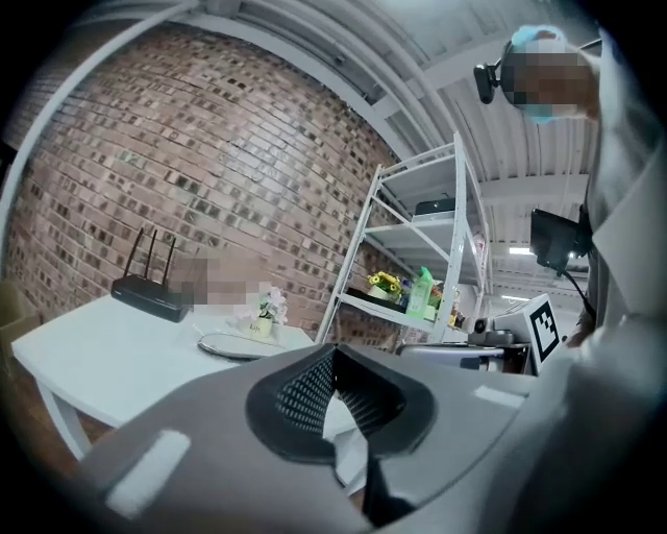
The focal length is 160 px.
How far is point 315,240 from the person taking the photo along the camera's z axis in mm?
862

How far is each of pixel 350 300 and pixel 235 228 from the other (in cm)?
64.7

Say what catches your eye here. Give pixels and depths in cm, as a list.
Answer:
- low oval bag [235, 345]: 40.7 cm

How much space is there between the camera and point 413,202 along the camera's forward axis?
1122 millimetres

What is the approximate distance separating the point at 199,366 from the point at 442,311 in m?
0.674

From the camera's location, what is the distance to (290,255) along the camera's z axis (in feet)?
2.589

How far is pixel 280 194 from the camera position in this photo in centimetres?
74.0

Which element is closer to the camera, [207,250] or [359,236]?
[207,250]

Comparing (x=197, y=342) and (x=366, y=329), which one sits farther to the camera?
(x=366, y=329)

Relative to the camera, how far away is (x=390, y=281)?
82.6cm

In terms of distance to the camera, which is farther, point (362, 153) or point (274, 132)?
point (362, 153)

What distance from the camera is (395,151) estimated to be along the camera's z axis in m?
1.224

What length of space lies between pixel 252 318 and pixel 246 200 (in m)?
0.531

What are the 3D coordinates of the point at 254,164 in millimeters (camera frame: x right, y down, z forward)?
(-381, -500, 651)

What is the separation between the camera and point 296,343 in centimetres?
62.3

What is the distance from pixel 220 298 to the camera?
2.022 feet

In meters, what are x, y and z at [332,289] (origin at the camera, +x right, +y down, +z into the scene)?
(0.005, 0.145, 0.946)

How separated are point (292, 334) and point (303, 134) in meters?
1.116
